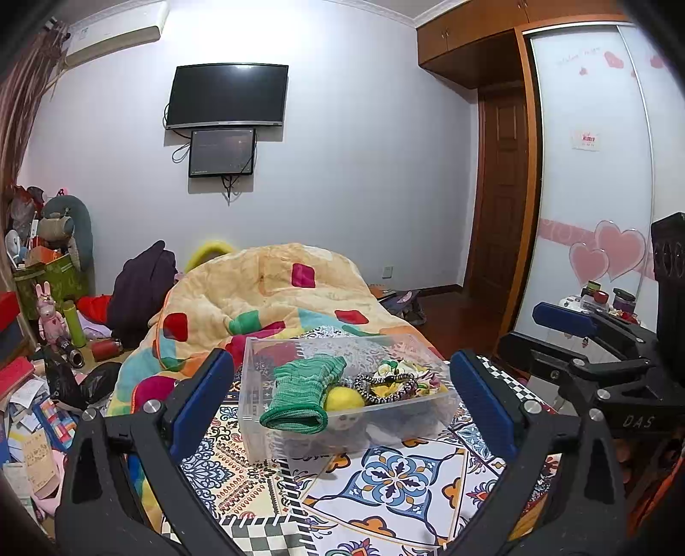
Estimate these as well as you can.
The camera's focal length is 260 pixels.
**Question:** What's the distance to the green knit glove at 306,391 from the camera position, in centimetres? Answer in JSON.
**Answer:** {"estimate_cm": 21.9}

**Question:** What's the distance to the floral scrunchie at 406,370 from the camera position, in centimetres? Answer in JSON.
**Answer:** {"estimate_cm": 29.9}

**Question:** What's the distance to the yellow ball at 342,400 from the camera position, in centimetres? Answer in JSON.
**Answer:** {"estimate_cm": 23.6}

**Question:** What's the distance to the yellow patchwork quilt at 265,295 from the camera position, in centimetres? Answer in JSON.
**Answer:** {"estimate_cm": 79.1}

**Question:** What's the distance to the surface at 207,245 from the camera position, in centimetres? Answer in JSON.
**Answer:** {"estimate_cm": 145.4}

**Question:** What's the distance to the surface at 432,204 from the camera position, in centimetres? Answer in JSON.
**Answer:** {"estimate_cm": 203.2}

